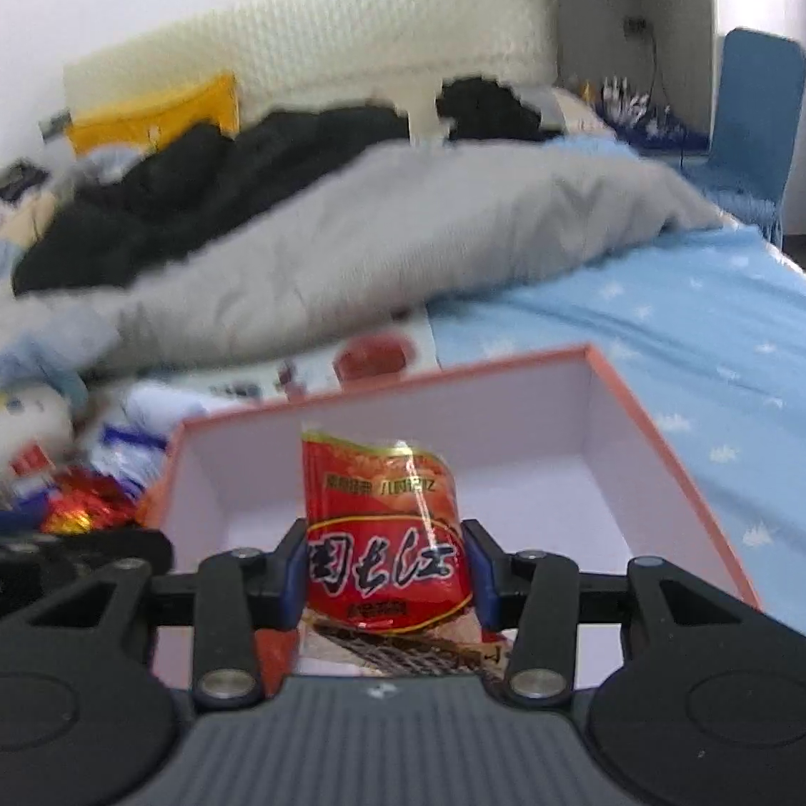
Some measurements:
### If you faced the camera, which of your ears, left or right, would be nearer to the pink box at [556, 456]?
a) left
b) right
a

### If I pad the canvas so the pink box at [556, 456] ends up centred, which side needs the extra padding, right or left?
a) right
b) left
a

